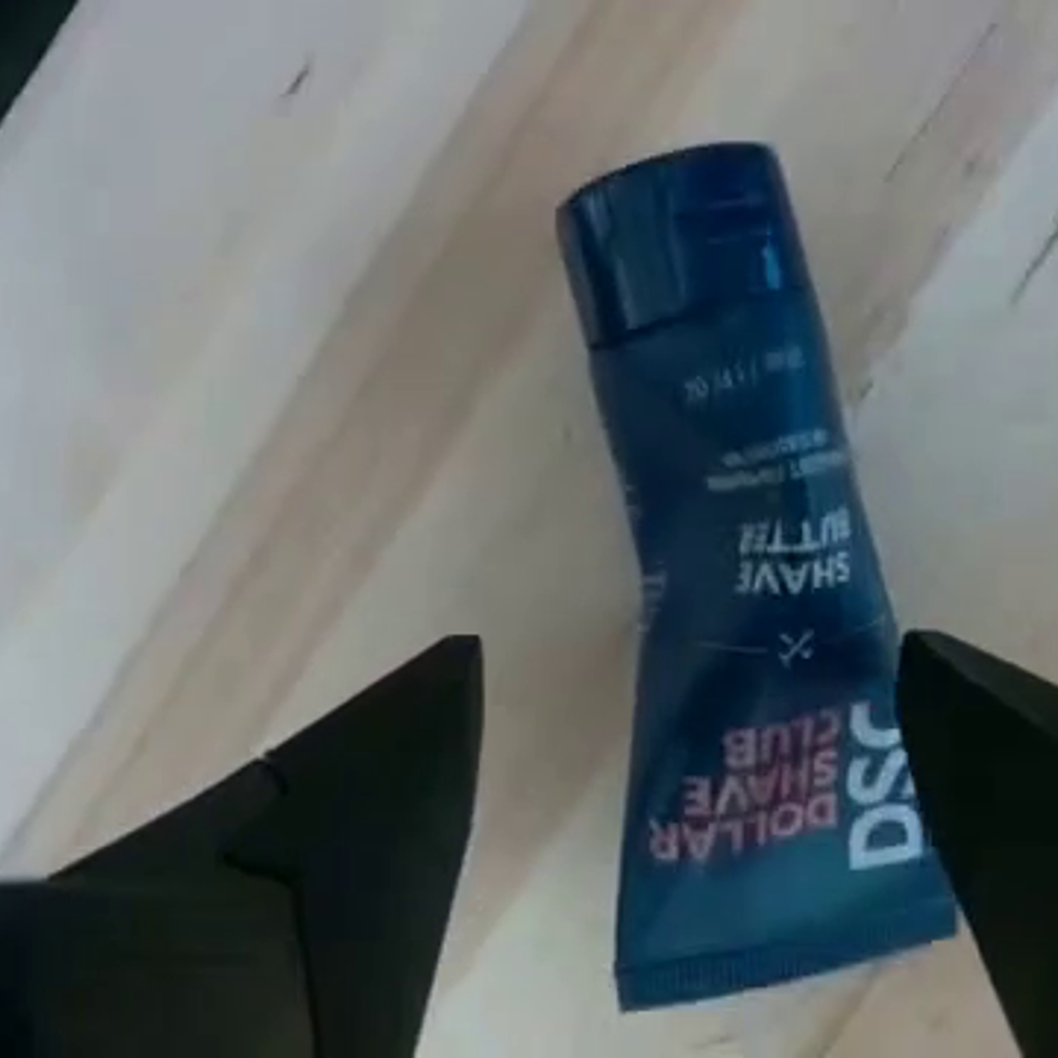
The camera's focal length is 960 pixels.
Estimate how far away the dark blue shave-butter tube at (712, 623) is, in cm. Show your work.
Real size: about 9.5 cm
Edges: (605, 175), (798, 981)
Size in pixels = sqrt((798 - 605)^2 + (981 - 175)^2) = 829 px
Distance = focal length * real size / size in pixels = 960 * 9.5 / 829 = 11.0 cm
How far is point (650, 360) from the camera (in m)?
0.11
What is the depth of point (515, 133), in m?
0.14
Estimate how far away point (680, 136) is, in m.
0.14
